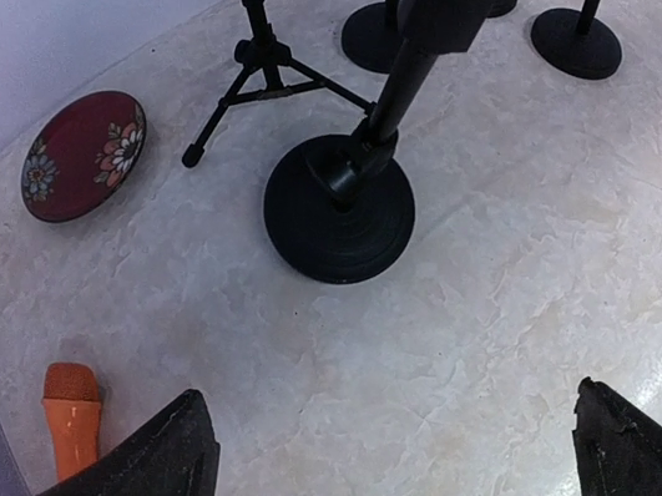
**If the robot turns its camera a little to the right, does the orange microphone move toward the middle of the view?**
no

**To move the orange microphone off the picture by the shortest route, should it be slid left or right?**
left

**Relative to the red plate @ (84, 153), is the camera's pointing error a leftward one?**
no

